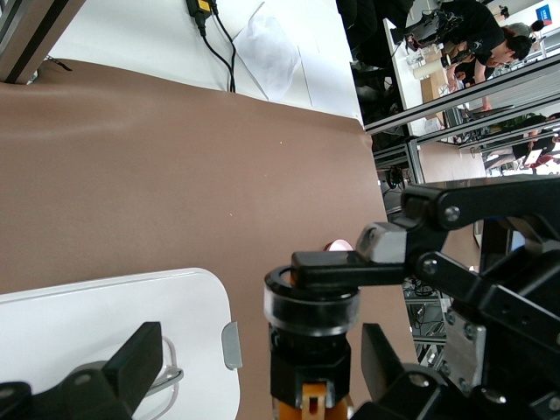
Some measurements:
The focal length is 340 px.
Input: Please determine whether the surface at (364, 171) is closer to the camera than the surface at (233, 41). Write 1 for yes and 0 for no.
Output: 0
Input: At what distance from the camera does the surface at (315, 125) appear (cm)?
Output: About 107.9 centimetres from the camera.
Input: If I drew a straight line from the box at pixel (115, 319) to the surface at (135, 319), how long would it be (cm)?
Output: Approximately 2.4 centimetres.
Input: what depth is the box at pixel (115, 319) at
Give it in cm.
Output: Close to 37.1 centimetres.
